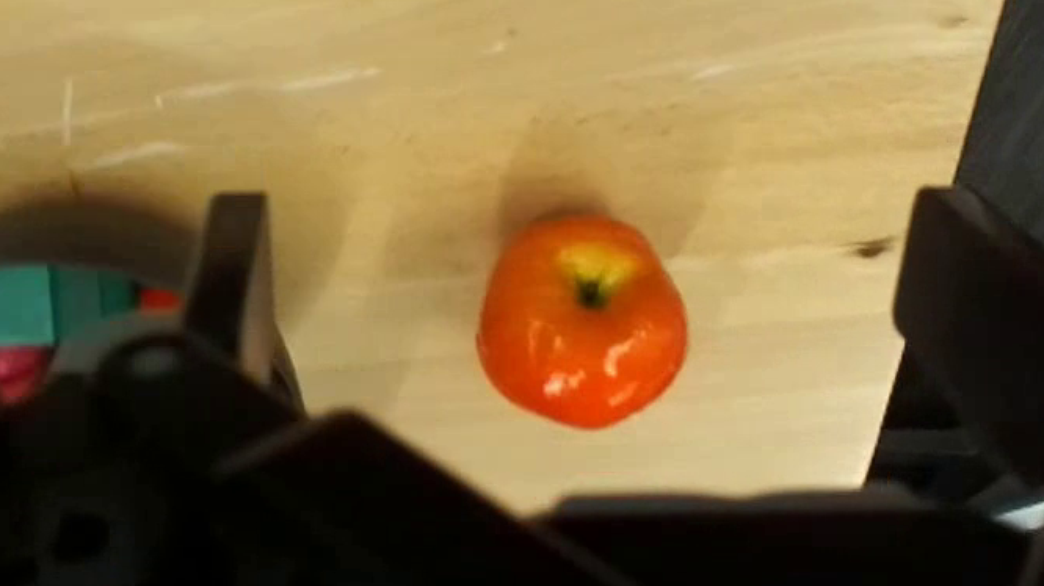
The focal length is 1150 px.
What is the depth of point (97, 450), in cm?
11.0
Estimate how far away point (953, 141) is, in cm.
42.9
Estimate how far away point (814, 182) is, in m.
0.44
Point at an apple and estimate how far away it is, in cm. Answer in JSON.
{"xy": [582, 325], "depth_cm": 41.4}
